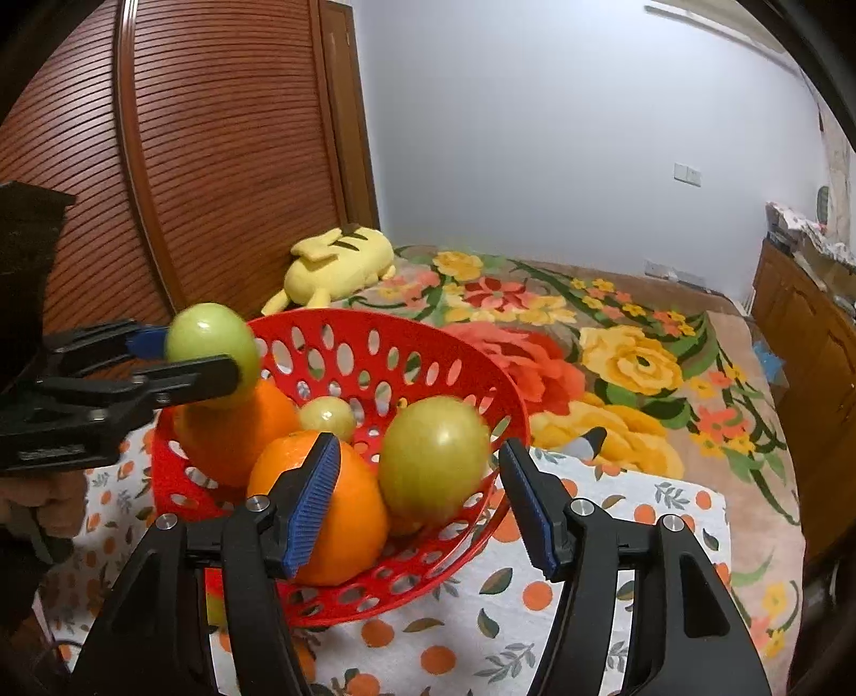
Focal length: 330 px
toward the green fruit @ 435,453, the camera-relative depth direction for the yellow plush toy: closer
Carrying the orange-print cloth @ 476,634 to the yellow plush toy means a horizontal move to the left in the frame.
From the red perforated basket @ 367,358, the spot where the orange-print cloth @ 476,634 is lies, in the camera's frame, 8.0 cm right, 17.0 cm down and 13.3 cm back.
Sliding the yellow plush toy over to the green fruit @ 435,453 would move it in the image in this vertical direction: down.
